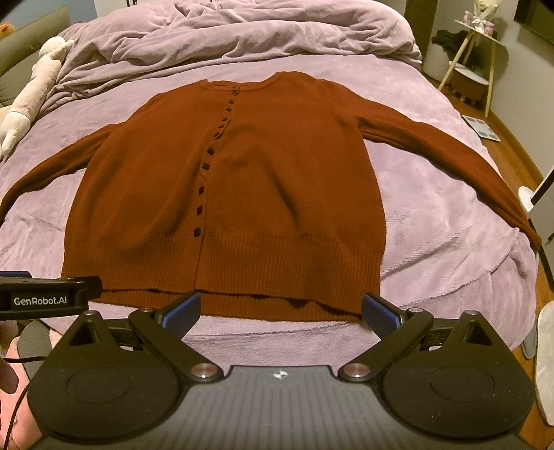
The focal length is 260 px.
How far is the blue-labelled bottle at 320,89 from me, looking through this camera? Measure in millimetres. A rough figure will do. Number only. blue-labelled bottle not found
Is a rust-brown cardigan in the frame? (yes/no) yes
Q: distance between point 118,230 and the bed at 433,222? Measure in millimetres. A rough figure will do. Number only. 392
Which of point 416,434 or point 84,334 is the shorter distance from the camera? point 416,434
